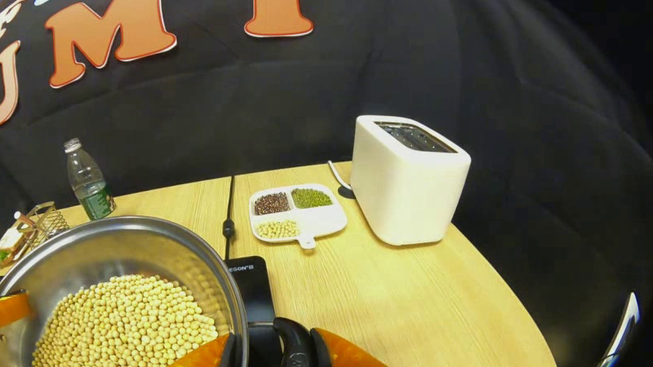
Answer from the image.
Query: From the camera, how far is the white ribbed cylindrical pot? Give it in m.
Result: This photo doesn't show any white ribbed cylindrical pot.
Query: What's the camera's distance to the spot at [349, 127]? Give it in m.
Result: approx. 0.710 m
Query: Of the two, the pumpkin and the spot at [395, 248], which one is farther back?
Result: I can't see the pumpkin here.
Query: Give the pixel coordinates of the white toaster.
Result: [407, 177]
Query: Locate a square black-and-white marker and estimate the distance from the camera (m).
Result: I can't spot any square black-and-white marker.
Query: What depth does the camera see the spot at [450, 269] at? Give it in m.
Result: approx. 0.349 m
